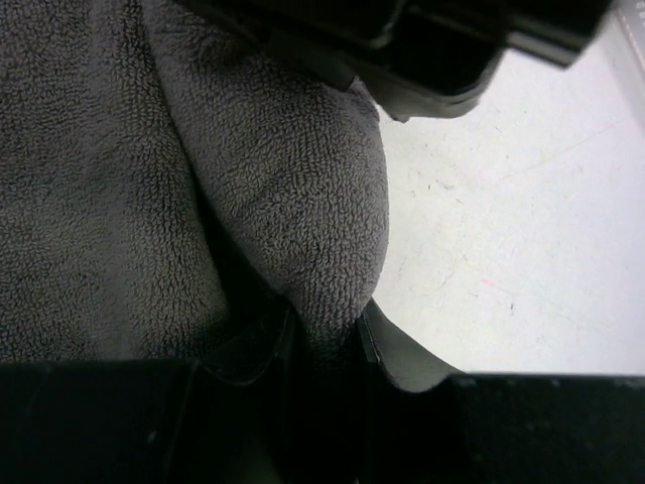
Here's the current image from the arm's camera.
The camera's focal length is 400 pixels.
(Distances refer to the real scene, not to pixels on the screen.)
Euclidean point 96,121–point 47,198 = 31 mm
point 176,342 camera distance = 132 mm
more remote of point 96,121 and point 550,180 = point 550,180
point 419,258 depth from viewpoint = 228 mm
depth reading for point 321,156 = 120 mm
